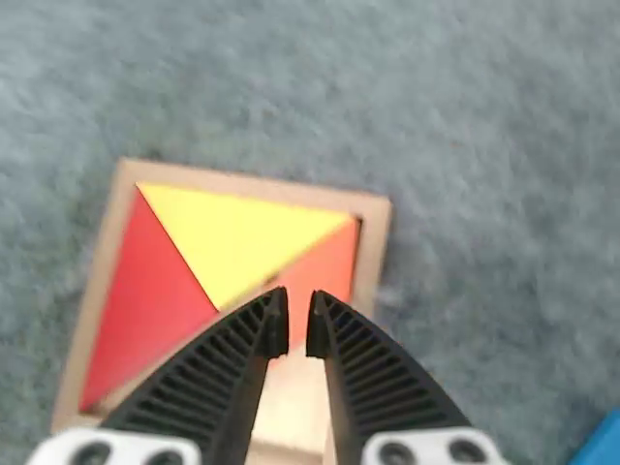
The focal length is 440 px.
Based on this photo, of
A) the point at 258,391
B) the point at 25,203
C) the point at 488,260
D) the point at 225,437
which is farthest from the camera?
the point at 25,203

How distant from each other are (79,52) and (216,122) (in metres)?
0.082

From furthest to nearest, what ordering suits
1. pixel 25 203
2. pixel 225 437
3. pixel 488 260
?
pixel 25 203, pixel 488 260, pixel 225 437

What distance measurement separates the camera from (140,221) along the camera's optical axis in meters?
0.192

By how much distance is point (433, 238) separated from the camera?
18.9 cm

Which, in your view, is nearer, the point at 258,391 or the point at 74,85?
the point at 258,391

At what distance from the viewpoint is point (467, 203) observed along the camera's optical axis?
0.191 metres

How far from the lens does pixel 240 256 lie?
186 mm

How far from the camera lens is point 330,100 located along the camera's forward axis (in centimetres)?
20.5

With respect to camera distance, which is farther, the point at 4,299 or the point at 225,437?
the point at 4,299

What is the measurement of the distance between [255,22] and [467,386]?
0.633ft

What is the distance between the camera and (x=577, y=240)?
0.606ft

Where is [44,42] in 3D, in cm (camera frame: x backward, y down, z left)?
(-22.3, -9.8, 14.1)

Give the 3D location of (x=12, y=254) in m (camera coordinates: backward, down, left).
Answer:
(-0.203, 0.010, 0.143)

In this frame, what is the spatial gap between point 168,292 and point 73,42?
5.55 inches

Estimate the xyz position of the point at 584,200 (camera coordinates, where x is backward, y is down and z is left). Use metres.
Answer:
(-0.188, -0.014, -0.113)

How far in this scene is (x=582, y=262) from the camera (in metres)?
0.183

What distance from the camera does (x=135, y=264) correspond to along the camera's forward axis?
18.8cm

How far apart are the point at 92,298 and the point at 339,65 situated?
0.153m

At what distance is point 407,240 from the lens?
19.0 cm

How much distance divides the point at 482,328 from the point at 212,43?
182 mm

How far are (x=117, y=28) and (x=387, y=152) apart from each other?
5.92 inches

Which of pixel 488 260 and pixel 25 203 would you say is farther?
pixel 25 203
